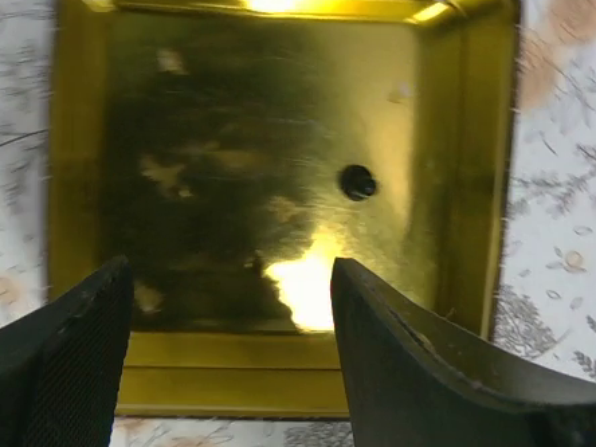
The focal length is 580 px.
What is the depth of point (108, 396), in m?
0.119
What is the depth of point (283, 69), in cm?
25.5
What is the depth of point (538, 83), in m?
0.264
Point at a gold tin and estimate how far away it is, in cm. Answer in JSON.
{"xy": [75, 140], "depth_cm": 23.0}
